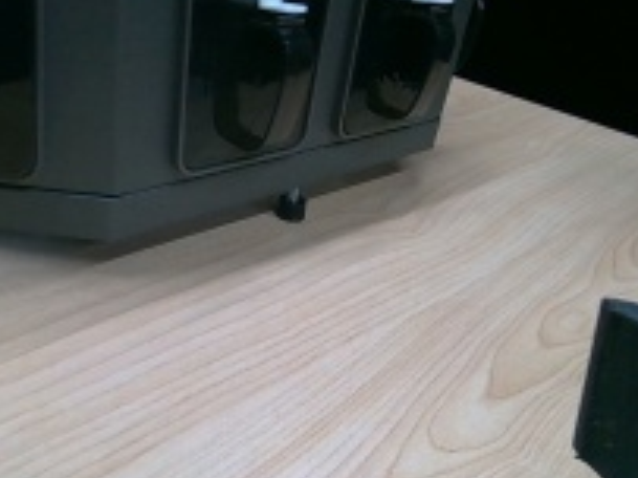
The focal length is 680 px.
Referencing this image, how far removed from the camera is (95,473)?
0.200 metres

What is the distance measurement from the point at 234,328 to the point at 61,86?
121 millimetres

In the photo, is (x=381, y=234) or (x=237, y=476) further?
(x=381, y=234)

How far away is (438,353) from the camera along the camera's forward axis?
30.5 centimetres

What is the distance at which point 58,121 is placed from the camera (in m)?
0.266

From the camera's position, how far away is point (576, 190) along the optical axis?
1.744ft

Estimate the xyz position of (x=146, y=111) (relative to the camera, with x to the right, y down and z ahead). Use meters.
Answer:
(-0.071, -0.053, 0.278)

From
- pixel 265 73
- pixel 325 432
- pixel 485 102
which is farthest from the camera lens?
pixel 485 102

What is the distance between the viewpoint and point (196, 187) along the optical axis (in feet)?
1.049

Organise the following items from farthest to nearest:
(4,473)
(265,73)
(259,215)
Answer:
(259,215)
(265,73)
(4,473)

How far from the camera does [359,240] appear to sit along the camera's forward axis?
387 millimetres

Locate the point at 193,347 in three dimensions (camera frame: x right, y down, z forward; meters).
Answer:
(-0.050, 0.043, 0.269)

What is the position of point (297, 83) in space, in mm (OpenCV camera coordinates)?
(-11, -69, 312)

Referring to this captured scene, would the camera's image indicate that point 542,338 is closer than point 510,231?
Yes

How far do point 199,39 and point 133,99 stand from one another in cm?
3.8

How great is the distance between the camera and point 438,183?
49.1cm

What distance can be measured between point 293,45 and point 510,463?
0.186 m

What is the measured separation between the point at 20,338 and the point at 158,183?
92mm

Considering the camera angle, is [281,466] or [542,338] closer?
[281,466]

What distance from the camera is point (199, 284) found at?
0.312m

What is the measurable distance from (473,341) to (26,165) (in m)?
0.208

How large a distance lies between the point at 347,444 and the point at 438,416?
44 millimetres

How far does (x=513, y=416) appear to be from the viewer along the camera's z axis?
0.278m
